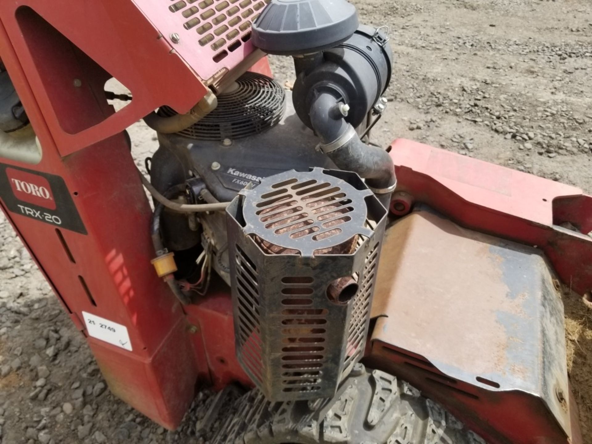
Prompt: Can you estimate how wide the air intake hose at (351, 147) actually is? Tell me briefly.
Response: Roughly 58 millimeters.

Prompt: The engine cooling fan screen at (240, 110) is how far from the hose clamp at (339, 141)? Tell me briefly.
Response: Around 240 millimeters.

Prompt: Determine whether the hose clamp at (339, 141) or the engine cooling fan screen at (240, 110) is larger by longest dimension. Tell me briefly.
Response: Looks like the engine cooling fan screen.

